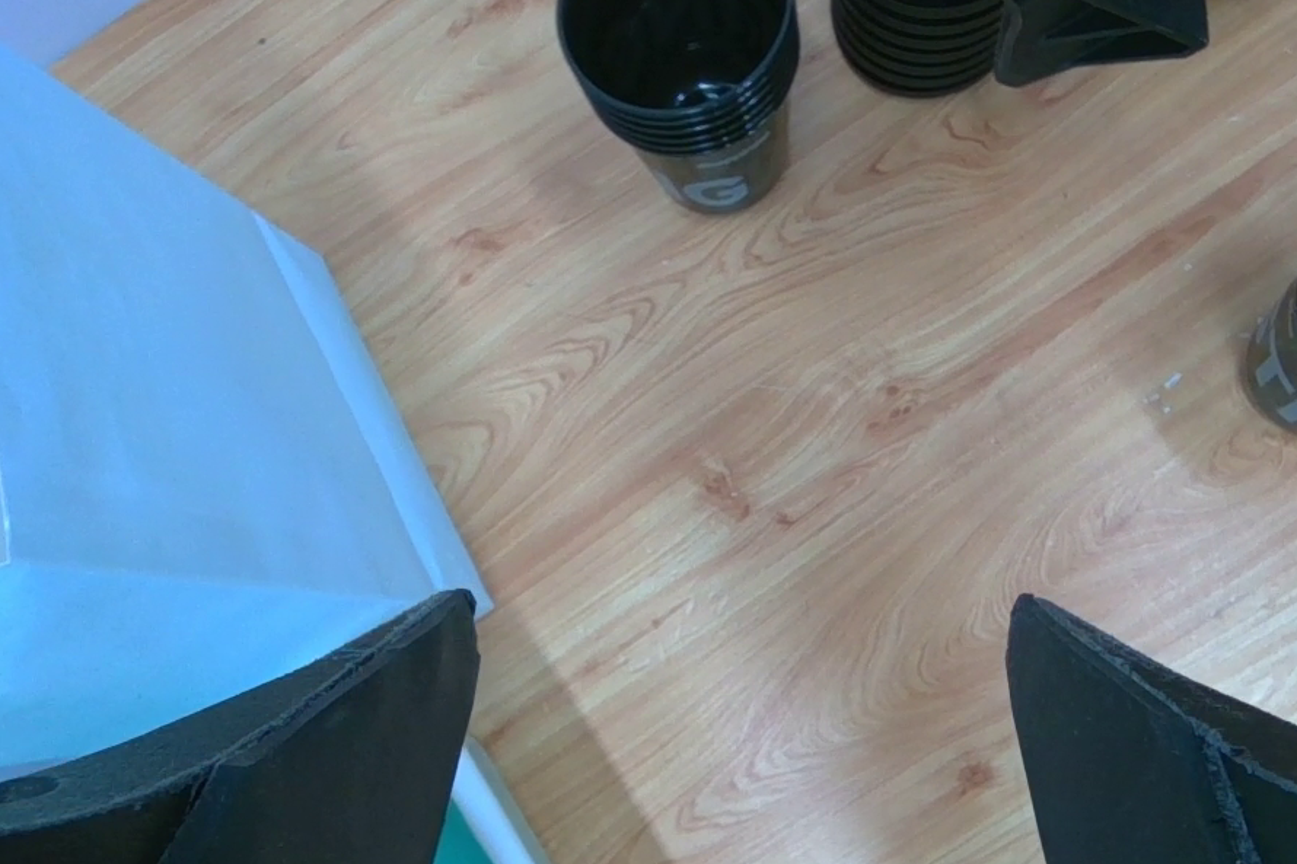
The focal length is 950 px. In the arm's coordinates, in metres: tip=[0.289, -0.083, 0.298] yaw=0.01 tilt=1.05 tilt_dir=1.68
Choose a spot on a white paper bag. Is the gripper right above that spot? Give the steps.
White paper bag: at (120, 501)
Where the gripper would land: (841, 647)
Offset right in the image ≈ -0.162 m
Offset up in the image ≈ 0.029 m
Image right, in the arm's axes = (cos(yaw), sin(yaw)) = (cos(0.01), sin(0.01)) = (1.000, 0.010)
Image up, in the arm's axes = (-sin(yaw), cos(yaw)) = (-0.010, 1.000)
Move = offset right · image right + offset up · image up = -0.162 · (1.000, 0.010) + 0.029 · (-0.010, 1.000) = (-0.162, 0.027) m
Goal = tip + move = (0.289, -0.083) + (-0.162, 0.027) = (0.127, -0.056) m
Distance to move = √((-0.162)² + 0.027²) = 0.164 m
Lined up (within 0.02 m)? 0.164 ≥ 0.02, so no
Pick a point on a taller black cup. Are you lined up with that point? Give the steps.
Taller black cup: at (682, 45)
Where the gripper would land: (841, 647)
Offset right in the image ≈ -0.063 m
Offset up in the image ≈ 0.256 m
Image right, in the arm's axes = (cos(yaw), sin(yaw)) = (cos(0.01), sin(0.01)) = (1.000, 0.010)
Image up, in the arm's axes = (-sin(yaw), cos(yaw)) = (-0.010, 1.000)
Move = offset right · image right + offset up · image up = -0.063 · (1.000, 0.010) + 0.256 · (-0.010, 1.000) = (-0.066, 0.255) m
Goal = tip + move = (0.289, -0.083) + (-0.066, 0.255) = (0.223, 0.172) m
Distance to move = √((-0.066)² + 0.255²) = 0.263 m
Lined up (within 0.02 m)? 0.263 ≥ 0.02, so no
